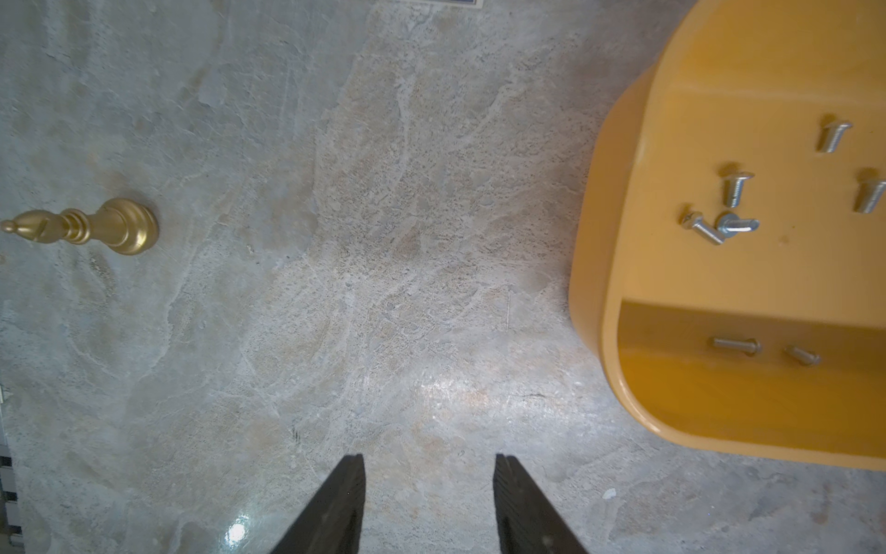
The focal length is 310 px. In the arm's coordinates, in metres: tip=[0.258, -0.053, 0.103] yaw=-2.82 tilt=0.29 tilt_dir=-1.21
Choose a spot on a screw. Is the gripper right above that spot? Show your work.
Screw: at (693, 222)
Going straight down, the gripper lands at: (433, 350)
Offset right in the picture ≈ 0.135 m
Offset up in the picture ≈ 0.070 m
Picture right, in the arm's axes = (cos(yaw), sin(yaw)) = (cos(-2.82), sin(-2.82)) = (-0.949, -0.316)
Picture up, in the arm's axes = (-sin(yaw), cos(yaw)) = (0.316, -0.949)
Move = offset right × picture right + offset up × picture up = 0.135 × (-0.949, -0.316) + 0.070 × (0.316, -0.949) = (-0.106, -0.109) m
New position = tip + move = (0.258, -0.053) + (-0.106, -0.109) = (0.152, -0.162) m
Distance to move = √((-0.106)² + (-0.109)²) = 0.152 m
Lined up (within 0.02 m)? 0.152 ≥ 0.02, so no
